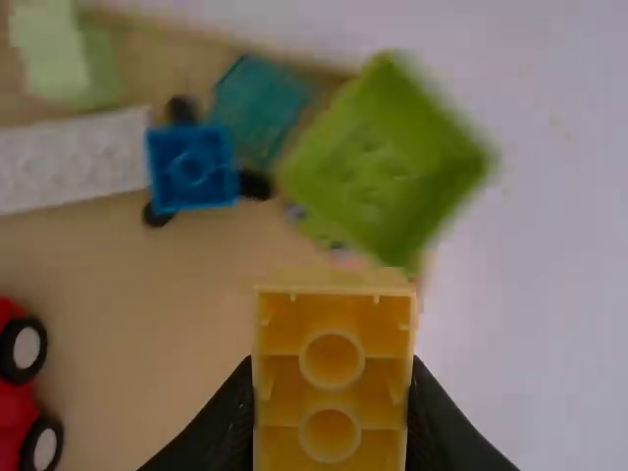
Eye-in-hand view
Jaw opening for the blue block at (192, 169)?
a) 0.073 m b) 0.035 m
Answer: b) 0.035 m
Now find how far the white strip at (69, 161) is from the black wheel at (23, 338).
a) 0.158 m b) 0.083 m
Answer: b) 0.083 m
